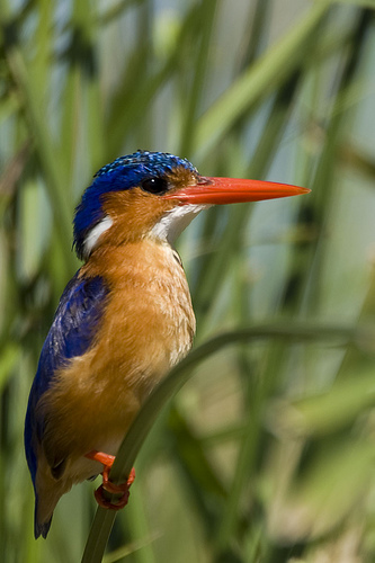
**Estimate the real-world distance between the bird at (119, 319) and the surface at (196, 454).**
7.5cm

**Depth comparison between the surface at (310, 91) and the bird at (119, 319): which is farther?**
the surface at (310, 91)

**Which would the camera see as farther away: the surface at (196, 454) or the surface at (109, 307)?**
the surface at (196, 454)

